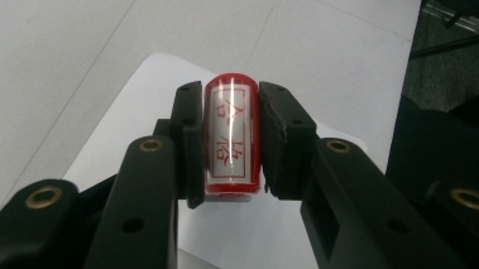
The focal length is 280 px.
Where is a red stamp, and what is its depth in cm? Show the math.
Location: (231, 131)
Edges: (231, 73), (231, 198)
Span in the image = 198 - 73 = 125 px
Actual span ≈ 4.9 cm
Depth = focal length × actual span / span in the image = 280 × 4.9 / 125 = 11.0 cm
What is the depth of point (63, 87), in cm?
17.0
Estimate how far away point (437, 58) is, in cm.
99.5
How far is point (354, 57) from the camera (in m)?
0.20
